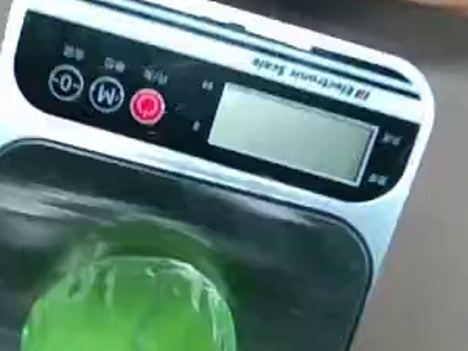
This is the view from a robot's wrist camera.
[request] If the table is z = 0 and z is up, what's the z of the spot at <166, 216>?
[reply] around 0.021 m
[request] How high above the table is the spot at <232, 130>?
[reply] around 0.020 m
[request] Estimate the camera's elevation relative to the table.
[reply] around 0.227 m
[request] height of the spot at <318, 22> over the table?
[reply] around 0.000 m
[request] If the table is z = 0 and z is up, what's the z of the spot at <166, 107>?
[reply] around 0.020 m
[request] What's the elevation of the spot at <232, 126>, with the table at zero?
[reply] around 0.020 m
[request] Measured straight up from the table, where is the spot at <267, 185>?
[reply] around 0.021 m
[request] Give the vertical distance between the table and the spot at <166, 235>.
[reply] around 0.022 m
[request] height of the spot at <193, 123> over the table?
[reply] around 0.020 m
